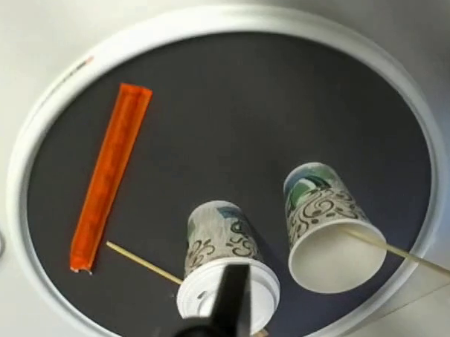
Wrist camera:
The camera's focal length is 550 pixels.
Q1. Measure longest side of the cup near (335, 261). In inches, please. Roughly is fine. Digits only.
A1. 5

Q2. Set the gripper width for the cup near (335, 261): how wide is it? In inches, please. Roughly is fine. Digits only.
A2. 3

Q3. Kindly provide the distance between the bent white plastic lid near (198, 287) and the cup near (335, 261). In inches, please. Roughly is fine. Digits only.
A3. 5

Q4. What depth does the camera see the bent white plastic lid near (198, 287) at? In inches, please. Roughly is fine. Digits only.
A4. 18

